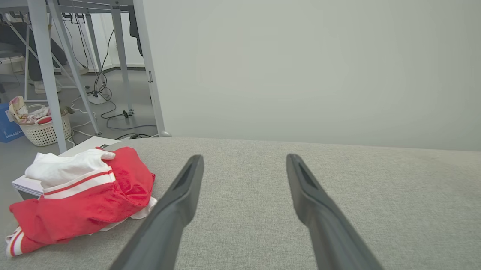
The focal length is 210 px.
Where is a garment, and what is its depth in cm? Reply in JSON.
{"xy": [87, 203], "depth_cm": 22.5}
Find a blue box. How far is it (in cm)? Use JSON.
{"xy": [5, 129], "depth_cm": 114.7}
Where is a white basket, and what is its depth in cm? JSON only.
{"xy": [39, 133], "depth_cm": 110.4}
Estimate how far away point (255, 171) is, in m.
0.36
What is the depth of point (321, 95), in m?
0.62
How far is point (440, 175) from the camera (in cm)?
35.8
